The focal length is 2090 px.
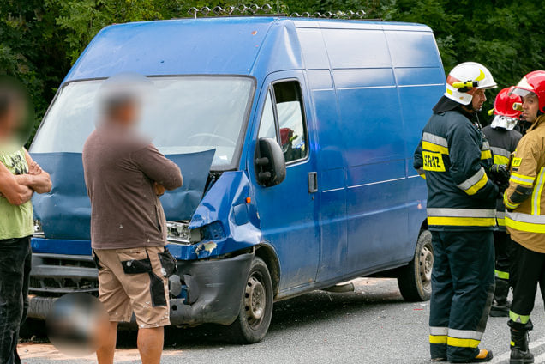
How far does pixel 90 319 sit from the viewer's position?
41.9 feet

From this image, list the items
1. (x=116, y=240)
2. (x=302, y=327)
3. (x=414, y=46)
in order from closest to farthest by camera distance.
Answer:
(x=116, y=240), (x=302, y=327), (x=414, y=46)

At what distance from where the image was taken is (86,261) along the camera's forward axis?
605 inches

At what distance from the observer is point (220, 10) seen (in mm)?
19770

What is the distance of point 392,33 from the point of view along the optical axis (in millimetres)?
21029

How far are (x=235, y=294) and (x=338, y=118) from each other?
3.42 meters

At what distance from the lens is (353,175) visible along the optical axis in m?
18.6

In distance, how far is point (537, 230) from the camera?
13.8m

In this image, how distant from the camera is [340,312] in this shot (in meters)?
19.7

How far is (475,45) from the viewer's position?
128ft

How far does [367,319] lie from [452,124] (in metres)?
4.81

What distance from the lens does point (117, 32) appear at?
17983mm

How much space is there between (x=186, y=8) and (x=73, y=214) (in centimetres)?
1442

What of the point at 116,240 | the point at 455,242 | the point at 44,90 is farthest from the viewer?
the point at 44,90

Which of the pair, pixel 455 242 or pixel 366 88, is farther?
pixel 366 88

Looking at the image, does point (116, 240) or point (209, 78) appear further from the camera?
point (209, 78)

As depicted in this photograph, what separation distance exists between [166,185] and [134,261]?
1.52 feet

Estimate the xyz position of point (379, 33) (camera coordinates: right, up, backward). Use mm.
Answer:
(1049, 1454, -20537)

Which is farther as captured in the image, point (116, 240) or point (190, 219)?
point (190, 219)

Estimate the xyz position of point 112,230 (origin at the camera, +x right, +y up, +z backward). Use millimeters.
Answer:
(-893, -271, -11653)

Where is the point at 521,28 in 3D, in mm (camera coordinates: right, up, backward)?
(4890, 3005, -41039)

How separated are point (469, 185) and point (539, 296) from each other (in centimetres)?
740

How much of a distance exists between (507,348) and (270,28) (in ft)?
11.3
